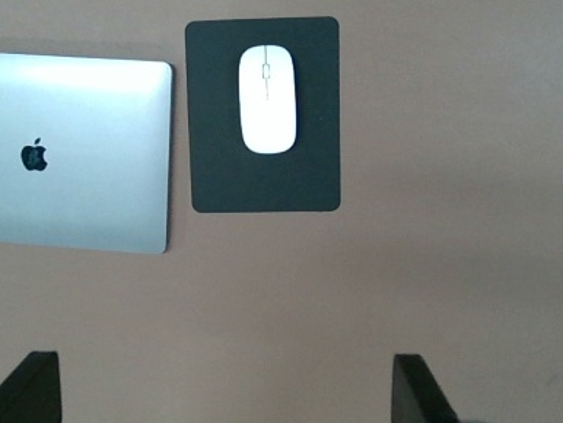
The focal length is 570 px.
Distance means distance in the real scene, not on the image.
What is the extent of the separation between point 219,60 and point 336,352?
1.158ft

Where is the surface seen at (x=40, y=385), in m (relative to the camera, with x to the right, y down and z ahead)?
(-0.059, 0.042, 0.139)

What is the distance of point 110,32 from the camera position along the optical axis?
23.18 inches

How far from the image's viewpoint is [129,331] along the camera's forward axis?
66.1cm

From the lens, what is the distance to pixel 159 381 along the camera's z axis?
0.67 m

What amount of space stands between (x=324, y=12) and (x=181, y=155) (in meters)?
0.22

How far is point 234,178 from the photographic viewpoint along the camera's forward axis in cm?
62.1

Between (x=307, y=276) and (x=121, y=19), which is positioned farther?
(x=307, y=276)

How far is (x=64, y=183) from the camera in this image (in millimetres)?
617

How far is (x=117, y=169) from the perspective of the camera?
2.009 ft

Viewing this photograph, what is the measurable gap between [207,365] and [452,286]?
294mm

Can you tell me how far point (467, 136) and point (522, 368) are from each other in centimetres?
27.4

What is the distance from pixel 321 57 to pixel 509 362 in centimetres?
40.3

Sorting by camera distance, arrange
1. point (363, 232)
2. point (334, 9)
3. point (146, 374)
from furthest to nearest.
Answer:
point (146, 374) > point (363, 232) > point (334, 9)

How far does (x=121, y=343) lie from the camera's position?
665 mm

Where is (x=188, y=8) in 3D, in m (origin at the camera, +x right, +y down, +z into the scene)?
(-0.098, -0.216, 0.582)

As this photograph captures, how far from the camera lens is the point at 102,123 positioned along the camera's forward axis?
0.60 meters

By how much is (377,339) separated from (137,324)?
275 millimetres

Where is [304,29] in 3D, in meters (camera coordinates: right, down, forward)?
(0.024, -0.192, 0.585)

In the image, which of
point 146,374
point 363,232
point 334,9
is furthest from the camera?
point 146,374

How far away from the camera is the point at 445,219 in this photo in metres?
0.63

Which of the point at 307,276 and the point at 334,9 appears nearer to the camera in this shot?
the point at 334,9
